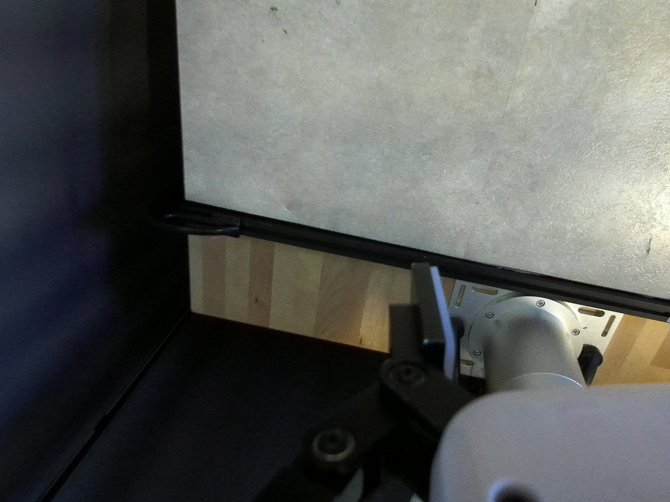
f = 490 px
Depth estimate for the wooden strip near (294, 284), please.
58.0 centimeters.
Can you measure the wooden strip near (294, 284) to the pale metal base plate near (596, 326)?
34.6 centimeters.
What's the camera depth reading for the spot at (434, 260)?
51.3 centimeters.
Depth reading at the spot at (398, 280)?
54.9 centimeters.
